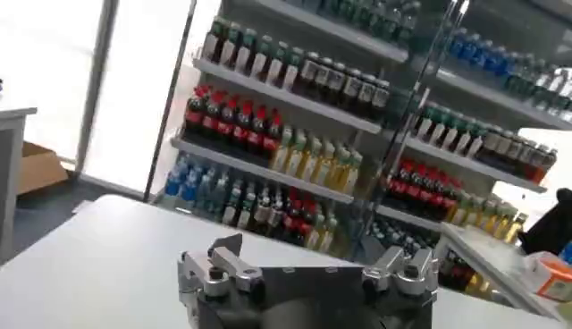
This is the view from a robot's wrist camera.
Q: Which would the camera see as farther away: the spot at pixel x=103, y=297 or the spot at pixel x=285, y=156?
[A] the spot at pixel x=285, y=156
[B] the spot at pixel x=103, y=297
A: A
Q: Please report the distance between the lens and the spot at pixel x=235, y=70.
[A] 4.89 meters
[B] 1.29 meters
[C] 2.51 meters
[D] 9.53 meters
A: B
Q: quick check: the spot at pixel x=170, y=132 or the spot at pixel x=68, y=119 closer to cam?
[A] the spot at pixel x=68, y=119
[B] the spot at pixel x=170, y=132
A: B
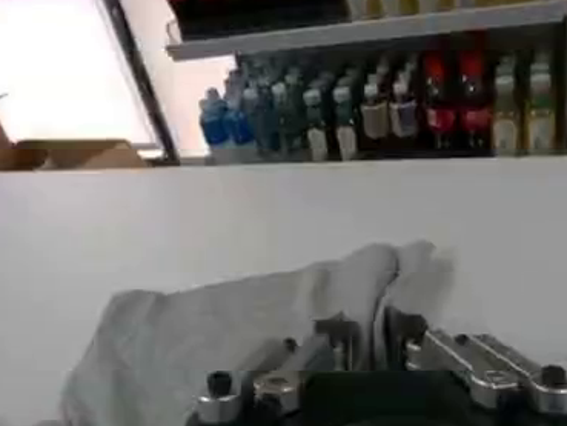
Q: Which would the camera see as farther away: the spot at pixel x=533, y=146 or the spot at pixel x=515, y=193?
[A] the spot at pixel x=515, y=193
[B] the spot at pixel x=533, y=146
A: B
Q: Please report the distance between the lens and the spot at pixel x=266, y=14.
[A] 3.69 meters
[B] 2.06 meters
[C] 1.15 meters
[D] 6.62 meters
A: C
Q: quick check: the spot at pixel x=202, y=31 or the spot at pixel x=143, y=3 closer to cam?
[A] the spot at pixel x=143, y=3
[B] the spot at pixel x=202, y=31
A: B
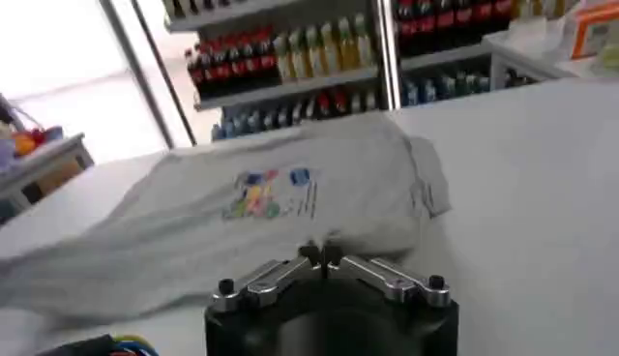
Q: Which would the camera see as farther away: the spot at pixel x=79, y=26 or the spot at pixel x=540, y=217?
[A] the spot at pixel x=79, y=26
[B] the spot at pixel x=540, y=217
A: A
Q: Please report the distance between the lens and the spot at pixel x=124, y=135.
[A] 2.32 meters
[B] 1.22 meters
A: A
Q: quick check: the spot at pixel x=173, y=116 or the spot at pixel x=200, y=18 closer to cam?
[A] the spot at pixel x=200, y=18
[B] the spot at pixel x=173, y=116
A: A
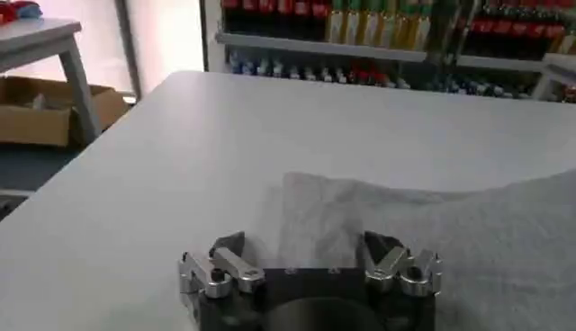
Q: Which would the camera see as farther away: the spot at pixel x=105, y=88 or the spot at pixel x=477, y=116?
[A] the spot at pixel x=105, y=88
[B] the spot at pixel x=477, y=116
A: A
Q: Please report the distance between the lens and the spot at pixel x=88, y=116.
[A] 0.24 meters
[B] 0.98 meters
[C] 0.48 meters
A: B
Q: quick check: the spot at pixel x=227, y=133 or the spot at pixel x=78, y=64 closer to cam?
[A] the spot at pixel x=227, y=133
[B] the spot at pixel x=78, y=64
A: A
